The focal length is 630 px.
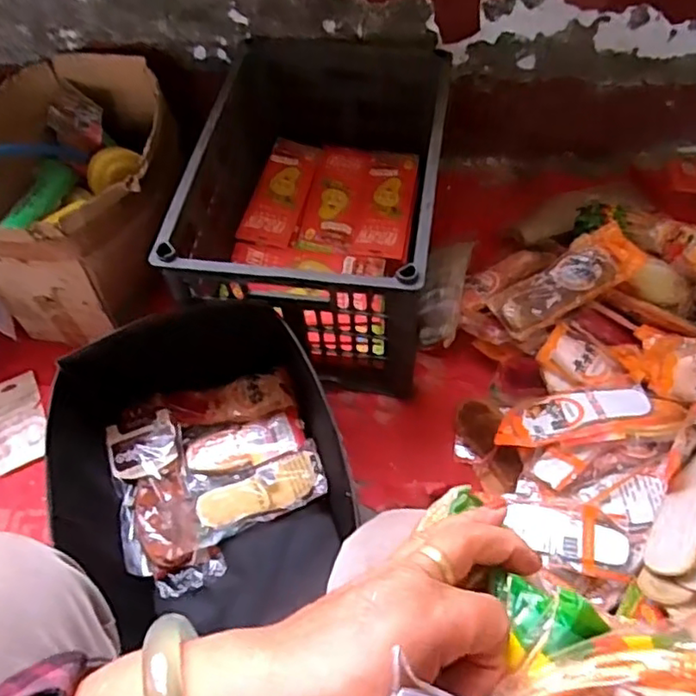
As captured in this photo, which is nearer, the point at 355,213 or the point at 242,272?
the point at 242,272

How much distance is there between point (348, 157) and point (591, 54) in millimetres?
458

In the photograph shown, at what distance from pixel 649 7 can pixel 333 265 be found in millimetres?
676

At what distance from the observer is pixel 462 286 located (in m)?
1.009

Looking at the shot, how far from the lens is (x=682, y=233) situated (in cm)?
92.2

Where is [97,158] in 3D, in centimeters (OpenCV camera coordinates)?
(-37.7, -28.5, 95.1)

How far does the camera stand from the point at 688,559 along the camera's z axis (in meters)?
0.678

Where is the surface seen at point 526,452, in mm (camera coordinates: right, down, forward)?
(242, 142, 854)

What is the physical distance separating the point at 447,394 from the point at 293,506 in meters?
0.291

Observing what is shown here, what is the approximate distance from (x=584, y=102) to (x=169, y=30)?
0.756m

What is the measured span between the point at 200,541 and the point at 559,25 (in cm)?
99.0

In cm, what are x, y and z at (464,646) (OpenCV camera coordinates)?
(4.3, 10.9, 23.0)

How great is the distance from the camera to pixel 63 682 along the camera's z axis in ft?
0.738

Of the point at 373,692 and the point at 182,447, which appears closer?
the point at 373,692

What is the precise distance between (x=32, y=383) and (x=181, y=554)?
0.401 m

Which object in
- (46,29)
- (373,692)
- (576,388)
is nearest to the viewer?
(373,692)

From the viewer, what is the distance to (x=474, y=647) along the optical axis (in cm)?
23.3

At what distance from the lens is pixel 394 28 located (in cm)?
103.6

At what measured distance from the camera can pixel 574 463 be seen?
0.819 meters

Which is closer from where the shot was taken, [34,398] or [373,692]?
[373,692]

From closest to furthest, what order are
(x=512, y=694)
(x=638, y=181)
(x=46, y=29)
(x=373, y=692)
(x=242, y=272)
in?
(x=373, y=692) < (x=512, y=694) < (x=242, y=272) < (x=46, y=29) < (x=638, y=181)

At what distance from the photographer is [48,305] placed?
37.96 inches

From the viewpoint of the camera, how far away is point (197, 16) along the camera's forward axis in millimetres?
1005
